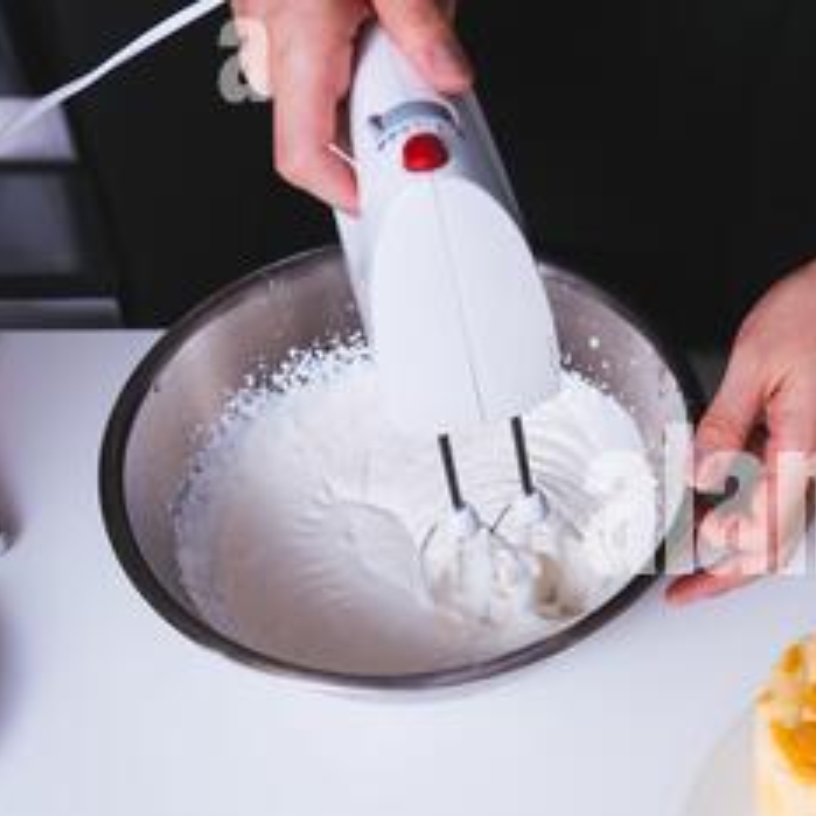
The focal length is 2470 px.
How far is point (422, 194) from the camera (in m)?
0.894
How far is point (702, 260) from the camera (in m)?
1.374
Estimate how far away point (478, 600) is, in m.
1.062
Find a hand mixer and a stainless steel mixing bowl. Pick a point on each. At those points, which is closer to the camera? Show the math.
Hand mixer: pixel (450, 299), depth ≈ 91.2 cm
Stainless steel mixing bowl: pixel (257, 355), depth ≈ 111.0 cm
Comparison: 91.2 < 111.0
Closer to the camera: hand mixer
